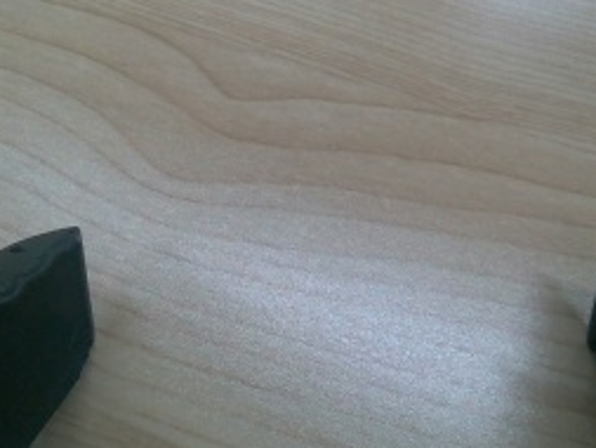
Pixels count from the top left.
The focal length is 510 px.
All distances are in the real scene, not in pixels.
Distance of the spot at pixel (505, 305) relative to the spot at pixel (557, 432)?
2.4cm

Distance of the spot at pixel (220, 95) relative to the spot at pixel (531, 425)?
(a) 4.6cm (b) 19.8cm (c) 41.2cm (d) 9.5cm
d

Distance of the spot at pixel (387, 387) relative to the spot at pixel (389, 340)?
0.9cm

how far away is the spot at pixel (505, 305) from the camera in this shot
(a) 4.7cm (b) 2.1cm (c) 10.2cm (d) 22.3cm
c

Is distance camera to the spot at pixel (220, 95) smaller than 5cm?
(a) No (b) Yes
a

